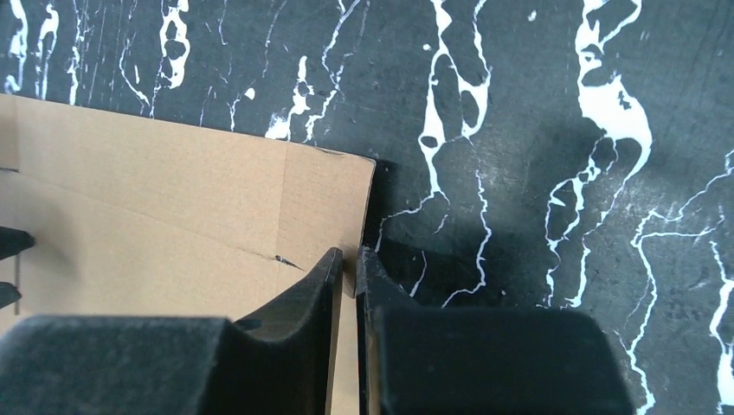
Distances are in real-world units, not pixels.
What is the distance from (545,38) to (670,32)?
3.6cm

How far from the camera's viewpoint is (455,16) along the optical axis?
14.4 cm

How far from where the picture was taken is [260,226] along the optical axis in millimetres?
191

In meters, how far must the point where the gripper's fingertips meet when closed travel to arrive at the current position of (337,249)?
0.007

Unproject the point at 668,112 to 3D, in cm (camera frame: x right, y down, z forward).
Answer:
(9.6, -3.2, 11.8)

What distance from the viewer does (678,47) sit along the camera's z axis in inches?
4.57

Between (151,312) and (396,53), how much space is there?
21.2 cm

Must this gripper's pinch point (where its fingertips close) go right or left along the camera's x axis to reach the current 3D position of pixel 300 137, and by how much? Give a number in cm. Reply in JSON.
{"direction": "left", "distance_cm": 2.4}

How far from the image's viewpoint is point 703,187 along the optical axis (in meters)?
0.12

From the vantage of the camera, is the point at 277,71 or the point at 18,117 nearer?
the point at 277,71

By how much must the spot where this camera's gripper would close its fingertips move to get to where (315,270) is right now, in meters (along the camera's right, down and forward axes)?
(-0.008, 0.001, -0.033)

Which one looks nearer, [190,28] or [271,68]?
[271,68]

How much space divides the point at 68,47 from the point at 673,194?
0.35 meters

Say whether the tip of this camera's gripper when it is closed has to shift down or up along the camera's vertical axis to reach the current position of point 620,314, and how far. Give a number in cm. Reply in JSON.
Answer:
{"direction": "down", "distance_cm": 1.8}

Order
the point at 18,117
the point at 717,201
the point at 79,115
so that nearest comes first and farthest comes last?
the point at 717,201 < the point at 79,115 < the point at 18,117

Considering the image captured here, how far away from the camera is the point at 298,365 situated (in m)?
0.06

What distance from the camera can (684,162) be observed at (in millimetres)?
118

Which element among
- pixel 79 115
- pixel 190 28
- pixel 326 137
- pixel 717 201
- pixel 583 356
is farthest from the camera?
pixel 79 115

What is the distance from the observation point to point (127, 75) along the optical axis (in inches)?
8.99

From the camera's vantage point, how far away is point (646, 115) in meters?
0.12

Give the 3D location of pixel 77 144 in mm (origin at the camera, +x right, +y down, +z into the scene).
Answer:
(-199, -46, 254)

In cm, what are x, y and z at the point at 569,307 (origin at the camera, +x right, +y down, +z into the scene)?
(7.3, 3.5, 13.5)

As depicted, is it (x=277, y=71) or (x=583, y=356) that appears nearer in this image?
(x=583, y=356)

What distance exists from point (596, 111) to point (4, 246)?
38.4 centimetres

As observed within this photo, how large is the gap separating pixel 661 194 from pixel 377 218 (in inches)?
4.00

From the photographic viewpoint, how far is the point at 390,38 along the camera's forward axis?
0.15 metres

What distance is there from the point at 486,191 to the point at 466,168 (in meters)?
0.01
